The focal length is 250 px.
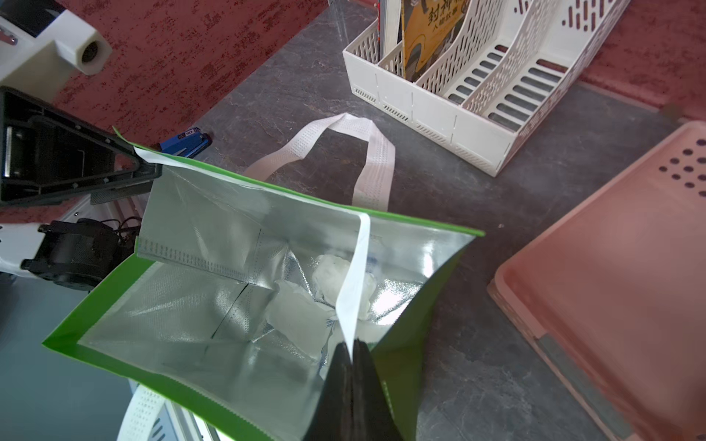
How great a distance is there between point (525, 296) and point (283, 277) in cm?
32.8

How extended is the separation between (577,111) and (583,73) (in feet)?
0.301

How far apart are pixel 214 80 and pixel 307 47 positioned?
0.844ft

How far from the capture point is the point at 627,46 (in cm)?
37.1

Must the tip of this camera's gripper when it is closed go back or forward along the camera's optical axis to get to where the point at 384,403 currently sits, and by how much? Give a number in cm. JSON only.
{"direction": "back", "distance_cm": 2.9}

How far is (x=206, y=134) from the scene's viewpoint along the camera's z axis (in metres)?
0.574

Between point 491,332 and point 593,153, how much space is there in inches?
11.63

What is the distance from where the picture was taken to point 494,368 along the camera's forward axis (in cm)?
29.6

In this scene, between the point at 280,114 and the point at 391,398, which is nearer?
the point at 391,398

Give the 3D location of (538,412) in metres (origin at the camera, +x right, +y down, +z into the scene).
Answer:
(0.210, 0.203, 0.273)

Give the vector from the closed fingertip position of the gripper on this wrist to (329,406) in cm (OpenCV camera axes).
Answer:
(-0.6, -0.4, -3.0)

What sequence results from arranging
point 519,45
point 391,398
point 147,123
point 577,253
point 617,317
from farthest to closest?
point 147,123 → point 519,45 → point 577,253 → point 617,317 → point 391,398

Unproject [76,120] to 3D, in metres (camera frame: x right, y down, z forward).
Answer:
(-0.176, -0.057, 0.160)

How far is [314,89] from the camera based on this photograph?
1.843 feet

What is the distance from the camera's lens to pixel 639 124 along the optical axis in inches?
14.51

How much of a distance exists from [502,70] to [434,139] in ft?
0.433

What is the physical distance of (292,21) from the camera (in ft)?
2.293

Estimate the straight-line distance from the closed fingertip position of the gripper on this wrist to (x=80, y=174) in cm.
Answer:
22.6

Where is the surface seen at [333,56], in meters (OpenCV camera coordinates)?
(-0.036, -0.356, 0.593)

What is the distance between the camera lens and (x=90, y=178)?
0.167 metres

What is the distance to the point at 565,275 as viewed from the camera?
31.3cm

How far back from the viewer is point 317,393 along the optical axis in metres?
0.296

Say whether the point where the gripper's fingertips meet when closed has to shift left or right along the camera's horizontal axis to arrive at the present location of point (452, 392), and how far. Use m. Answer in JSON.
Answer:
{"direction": "right", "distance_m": 0.125}

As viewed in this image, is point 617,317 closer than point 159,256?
No

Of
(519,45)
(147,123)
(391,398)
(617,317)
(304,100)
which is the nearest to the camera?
(391,398)

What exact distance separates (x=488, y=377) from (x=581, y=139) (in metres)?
0.358
